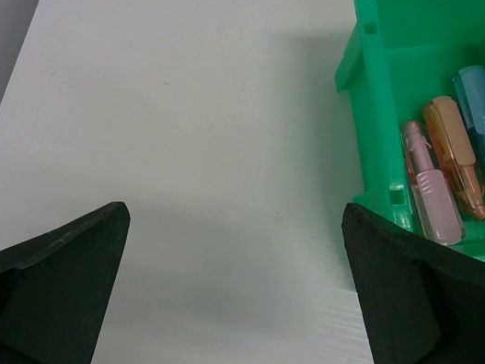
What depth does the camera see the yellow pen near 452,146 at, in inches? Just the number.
9.1

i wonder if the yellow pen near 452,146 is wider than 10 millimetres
yes

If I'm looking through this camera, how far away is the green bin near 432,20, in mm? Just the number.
231

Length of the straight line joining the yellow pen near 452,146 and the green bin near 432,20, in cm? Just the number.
8.3

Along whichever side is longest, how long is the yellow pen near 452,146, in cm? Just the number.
8.3

